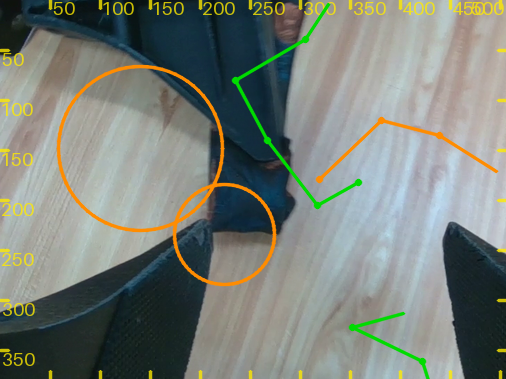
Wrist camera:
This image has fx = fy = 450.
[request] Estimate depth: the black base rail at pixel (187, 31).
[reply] The black base rail at pixel (187, 31) sits about 206 millimeters away.
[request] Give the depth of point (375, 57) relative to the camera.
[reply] Point (375, 57) sits about 239 millimeters away.
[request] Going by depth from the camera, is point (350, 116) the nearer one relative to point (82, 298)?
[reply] no
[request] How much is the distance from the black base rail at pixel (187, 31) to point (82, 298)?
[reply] Looks like 145 millimeters.
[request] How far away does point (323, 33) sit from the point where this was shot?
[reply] Approximately 246 millimeters.
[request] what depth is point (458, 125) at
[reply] Point (458, 125) sits about 224 millimeters away.
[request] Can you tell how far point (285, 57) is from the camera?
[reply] Looks like 246 millimeters.
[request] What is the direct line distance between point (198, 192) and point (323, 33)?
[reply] Looks like 110 millimeters.
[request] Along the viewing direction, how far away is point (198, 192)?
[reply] Roughly 237 millimeters.
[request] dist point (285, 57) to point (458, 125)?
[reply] The distance is about 100 millimeters.
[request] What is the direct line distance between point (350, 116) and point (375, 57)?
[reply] Roughly 38 millimeters in a straight line.
